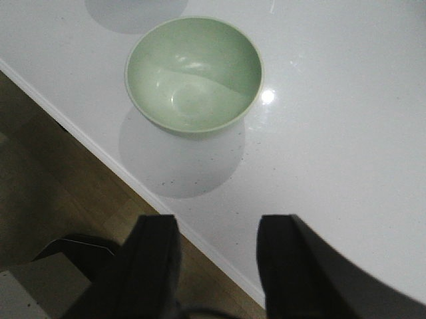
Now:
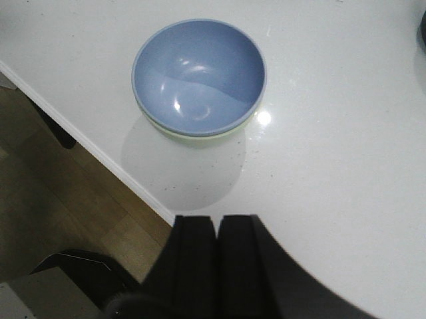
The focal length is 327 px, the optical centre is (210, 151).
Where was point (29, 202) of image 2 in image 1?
[31, 187]
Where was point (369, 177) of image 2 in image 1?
[376, 169]
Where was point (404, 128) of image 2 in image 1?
[414, 116]
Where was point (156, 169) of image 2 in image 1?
[152, 163]
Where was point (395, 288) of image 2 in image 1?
[401, 285]
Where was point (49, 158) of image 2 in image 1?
[49, 143]
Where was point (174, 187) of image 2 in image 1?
[172, 181]
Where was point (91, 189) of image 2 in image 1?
[93, 174]
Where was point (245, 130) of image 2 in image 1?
[245, 119]
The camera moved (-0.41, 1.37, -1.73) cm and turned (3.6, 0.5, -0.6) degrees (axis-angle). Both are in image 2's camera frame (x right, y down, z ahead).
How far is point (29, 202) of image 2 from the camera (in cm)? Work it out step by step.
Same point in image 1: (31, 187)
Lens distortion: small
Without the rotation = (31, 187) rotated by (-3.6, -0.5, 0.6) degrees = (25, 206)
Parallax in x = 25 - 29 = -4 px, too small to triangulate
Depth by eye ≈ 113.2 cm
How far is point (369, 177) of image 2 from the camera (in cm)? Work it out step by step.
Same point in image 1: (376, 169)
Lens distortion: small
Without the rotation = (376, 169) rotated by (-3.6, -0.5, 0.6) degrees = (373, 191)
Parallax in y = 191 - 177 = 14 px
Pixels from centre = 191 - 151 = 40 px
Depth = (focal length * move down - pixels from centre * move ahead) / parallax = (327 * 1.37 - 40 * (-1.73)) / 14 = (447.99 - (-69.2)) / 14 = 517.19 / 14 = 36.9 cm
